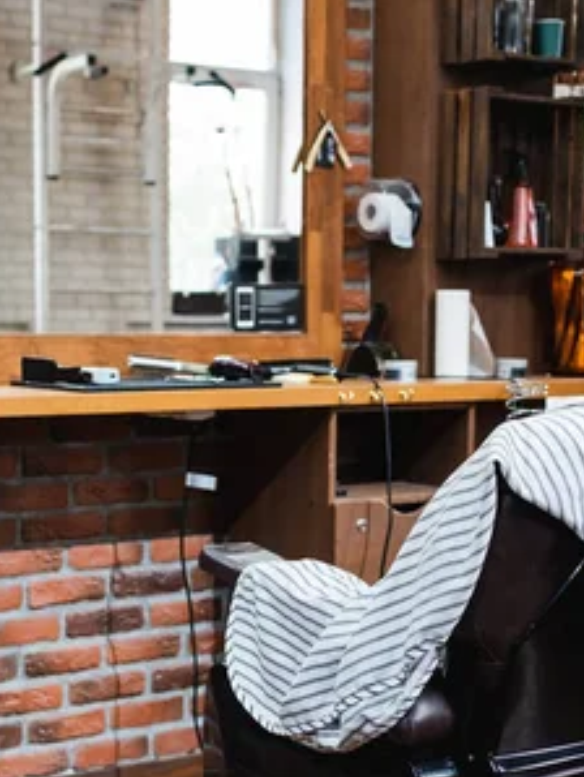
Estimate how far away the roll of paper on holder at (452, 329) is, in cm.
382.6
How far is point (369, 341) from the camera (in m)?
3.75
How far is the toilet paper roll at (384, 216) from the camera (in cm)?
383.3
